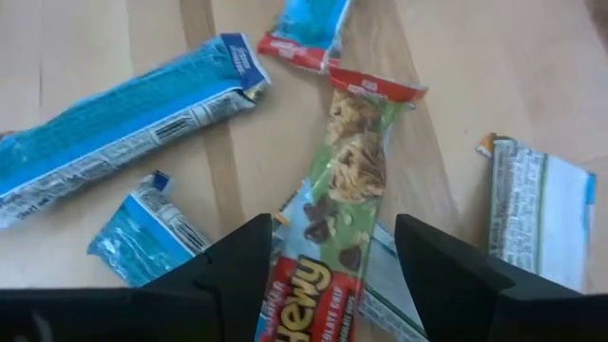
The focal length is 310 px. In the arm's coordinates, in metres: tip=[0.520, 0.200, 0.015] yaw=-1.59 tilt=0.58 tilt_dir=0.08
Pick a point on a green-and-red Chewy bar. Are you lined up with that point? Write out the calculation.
Green-and-red Chewy bar: pixel (342, 203)
Spot straight below the gripper: (335, 225)
Offset right in the picture: about 0.003 m
Offset up in the picture: about 0.008 m
Picture right, in the arm's axes = (cos(yaw), sin(yaw)) = (cos(-1.59), sin(-1.59)) = (-0.019, -1.000)
Picture up, in the arm's axes = (-sin(yaw), cos(yaw)) = (1.000, -0.019)
Move = offset right * picture right + offset up * picture up = 0.003 * (-0.019, -1.000) + 0.008 * (1.000, -0.019) = (0.008, -0.003) m
Goal = tip + move = (0.520, 0.200) + (0.008, -0.003) = (0.528, 0.197) m
Length of the move = sqrt(0.008^2 + (-0.003)^2) = 0.009 m
Lined up (within 0.02 m)? 0.009 < 0.02, so yes
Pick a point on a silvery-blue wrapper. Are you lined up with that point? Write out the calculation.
Silvery-blue wrapper: pixel (532, 218)
Spot straight below the gripper: (335, 225)
Offset right in the picture: about 0.069 m
Offset up in the picture: about 0.003 m
Picture right, in the arm's axes = (cos(yaw), sin(yaw)) = (cos(-1.59), sin(-1.59)) = (-0.019, -1.000)
Picture up, in the arm's axes = (-sin(yaw), cos(yaw)) = (1.000, -0.019)
Move = offset right * picture right + offset up * picture up = 0.069 * (-0.019, -1.000) + 0.003 * (1.000, -0.019) = (0.002, -0.069) m
Goal = tip + move = (0.520, 0.200) + (0.002, -0.069) = (0.522, 0.131) m
Length of the move = sqrt(0.002^2 + (-0.069)^2) = 0.069 m
Lined up (within 0.02 m)? 0.069 >= 0.02, so no
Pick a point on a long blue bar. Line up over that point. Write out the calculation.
Long blue bar: pixel (115, 124)
Spot straight below the gripper: (335, 225)
Offset right in the picture: about -0.087 m
Offset up in the picture: about 0.039 m
Picture right, in the arm's axes = (cos(yaw), sin(yaw)) = (cos(-1.59), sin(-1.59)) = (-0.019, -1.000)
Picture up, in the arm's axes = (-sin(yaw), cos(yaw)) = (1.000, -0.019)
Move = offset right * picture right + offset up * picture up = -0.087 * (-0.019, -1.000) + 0.039 * (1.000, -0.019) = (0.041, 0.086) m
Goal = tip + move = (0.520, 0.200) + (0.041, 0.086) = (0.561, 0.286) m
Length of the move = sqrt(0.041^2 + 0.086^2) = 0.095 m
Lined up before moving (within 0.02 m)? 0.095 >= 0.02, so no
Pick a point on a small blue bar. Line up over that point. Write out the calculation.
Small blue bar: pixel (304, 24)
Spot straight below the gripper: (335, 225)
Offset right in the picture: about -0.012 m
Offset up in the picture: about 0.089 m
Picture right, in the arm's axes = (cos(yaw), sin(yaw)) = (cos(-1.59), sin(-1.59)) = (-0.019, -1.000)
Picture up, in the arm's axes = (-sin(yaw), cos(yaw)) = (1.000, -0.019)
Move = offset right * picture right + offset up * picture up = -0.012 * (-0.019, -1.000) + 0.089 * (1.000, -0.019) = (0.089, 0.010) m
Goal = tip + move = (0.520, 0.200) + (0.089, 0.010) = (0.609, 0.210) m
Length of the move = sqrt(0.089^2 + 0.010^2) = 0.090 m
Lined up before moving (within 0.02 m)? 0.090 >= 0.02, so no
